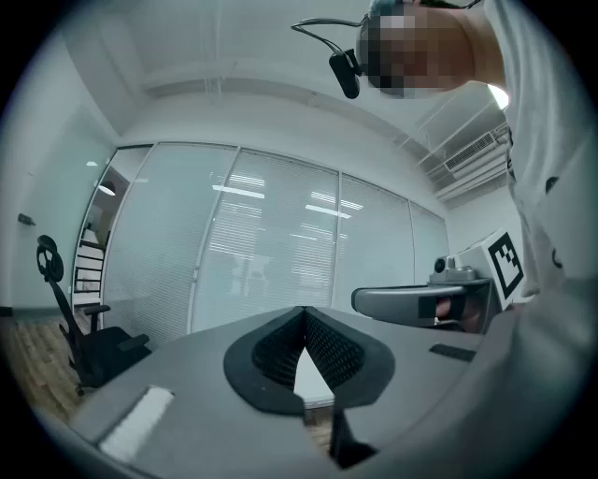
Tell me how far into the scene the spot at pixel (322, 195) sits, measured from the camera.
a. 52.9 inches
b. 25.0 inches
a
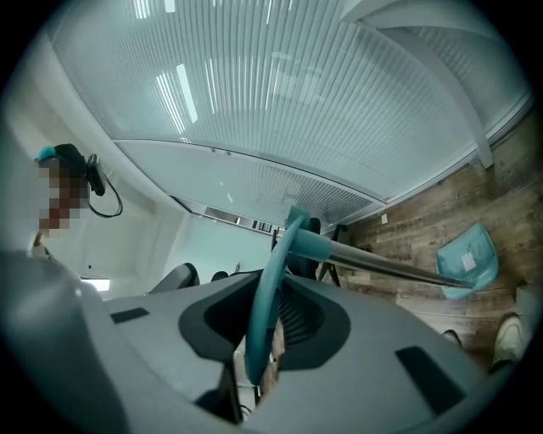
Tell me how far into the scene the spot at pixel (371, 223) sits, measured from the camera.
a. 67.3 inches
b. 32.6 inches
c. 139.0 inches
b
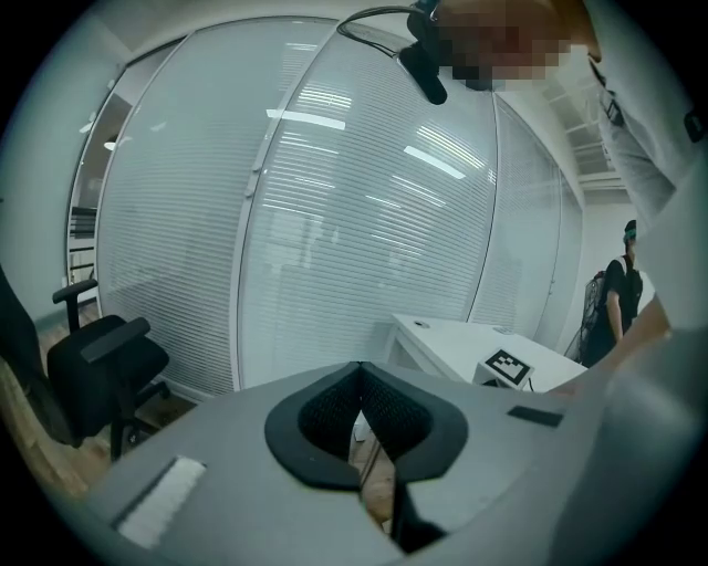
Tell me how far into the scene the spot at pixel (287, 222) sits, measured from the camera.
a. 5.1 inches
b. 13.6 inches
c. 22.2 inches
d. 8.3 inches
c
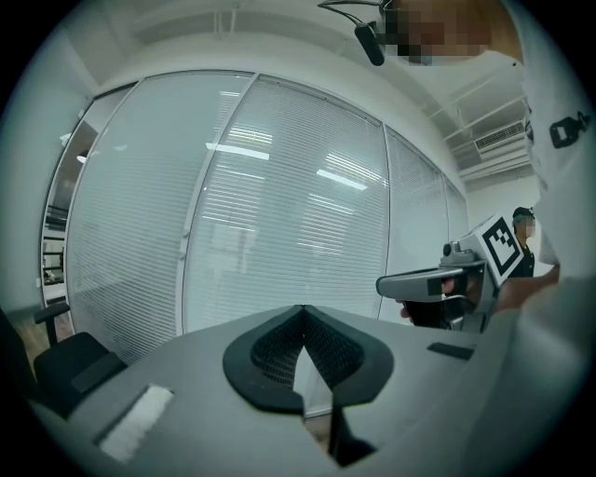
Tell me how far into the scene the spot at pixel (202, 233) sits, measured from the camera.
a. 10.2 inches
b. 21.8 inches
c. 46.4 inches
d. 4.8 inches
b
